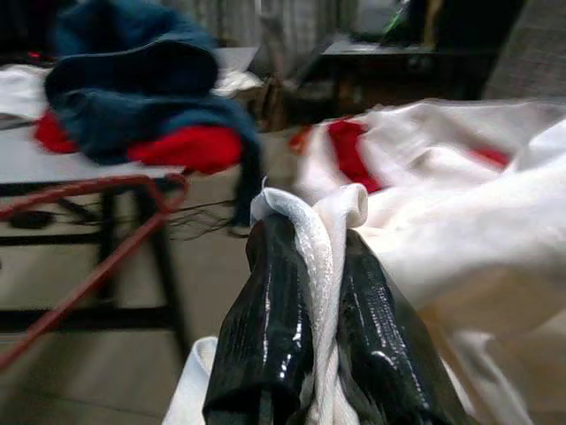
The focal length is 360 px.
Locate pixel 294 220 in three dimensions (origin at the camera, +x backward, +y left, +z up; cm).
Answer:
(-8.1, -0.3, -0.2)

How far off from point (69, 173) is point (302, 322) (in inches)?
14.85

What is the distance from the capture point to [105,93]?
353 millimetres

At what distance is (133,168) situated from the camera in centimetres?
36.5

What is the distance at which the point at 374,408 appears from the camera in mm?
55

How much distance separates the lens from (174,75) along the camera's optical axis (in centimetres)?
40.1

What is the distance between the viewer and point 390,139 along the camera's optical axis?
387mm

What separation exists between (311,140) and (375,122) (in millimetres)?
77

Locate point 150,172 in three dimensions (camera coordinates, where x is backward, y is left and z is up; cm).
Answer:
(-35.7, 13.2, 3.9)

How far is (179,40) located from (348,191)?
36.1 cm

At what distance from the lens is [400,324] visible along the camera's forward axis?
0.060m

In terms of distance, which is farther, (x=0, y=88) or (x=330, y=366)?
(x=0, y=88)

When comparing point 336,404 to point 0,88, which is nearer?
point 336,404

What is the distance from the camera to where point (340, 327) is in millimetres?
65

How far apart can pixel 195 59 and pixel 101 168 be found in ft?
0.517

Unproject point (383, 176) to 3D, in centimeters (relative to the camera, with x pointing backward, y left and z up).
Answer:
(-35.0, -9.9, 3.4)

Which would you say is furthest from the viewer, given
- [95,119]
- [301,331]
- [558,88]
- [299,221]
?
[558,88]

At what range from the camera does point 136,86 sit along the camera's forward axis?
393 mm

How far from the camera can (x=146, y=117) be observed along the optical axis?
37.5 cm

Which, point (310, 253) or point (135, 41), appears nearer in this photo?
point (310, 253)

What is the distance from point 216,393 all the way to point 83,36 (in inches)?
18.81

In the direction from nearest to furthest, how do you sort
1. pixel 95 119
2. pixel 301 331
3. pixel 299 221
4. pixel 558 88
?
pixel 301 331
pixel 299 221
pixel 95 119
pixel 558 88

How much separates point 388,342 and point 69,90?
0.440 metres
